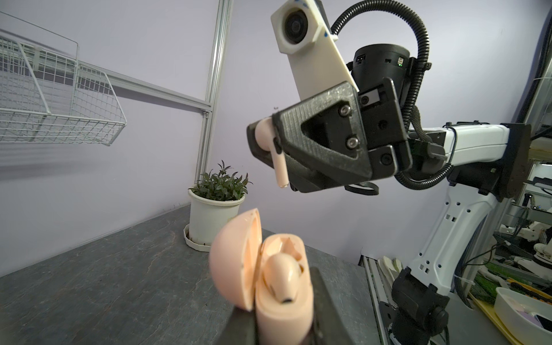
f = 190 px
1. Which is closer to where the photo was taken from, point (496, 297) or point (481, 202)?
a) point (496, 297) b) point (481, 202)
b
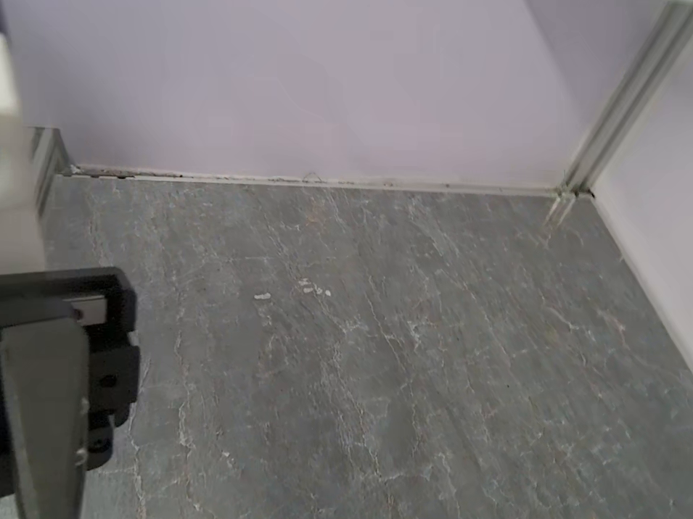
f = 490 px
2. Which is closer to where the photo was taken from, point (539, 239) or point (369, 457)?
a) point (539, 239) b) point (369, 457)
b
